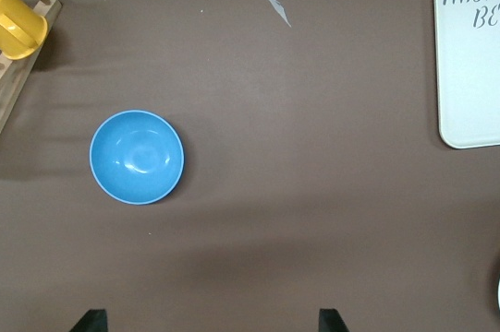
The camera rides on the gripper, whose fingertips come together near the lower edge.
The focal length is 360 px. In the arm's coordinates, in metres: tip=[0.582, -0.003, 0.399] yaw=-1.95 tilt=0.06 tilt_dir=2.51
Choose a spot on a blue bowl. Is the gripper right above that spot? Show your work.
Blue bowl: pixel (136, 149)
Where the gripper would land: (234, 183)
Offset right in the image ≈ -0.147 m
Offset up in the image ≈ 0.058 m
Image right, in the arm's axes = (cos(yaw), sin(yaw)) = (cos(-1.95), sin(-1.95)) = (-0.370, -0.929)
Image up, in the arm's axes = (-sin(yaw), cos(yaw)) = (0.929, -0.370)
Move = offset right × image right + offset up × image up = -0.147 × (-0.370, -0.929) + 0.058 × (0.929, -0.370) = (0.108, 0.115) m
Goal = tip + move = (0.582, -0.003) + (0.108, 0.115) = (0.690, 0.112) m
Distance to move = √(0.108² + 0.115²) = 0.158 m
Lined up (within 0.02 m)? 0.158 ≥ 0.02, so no
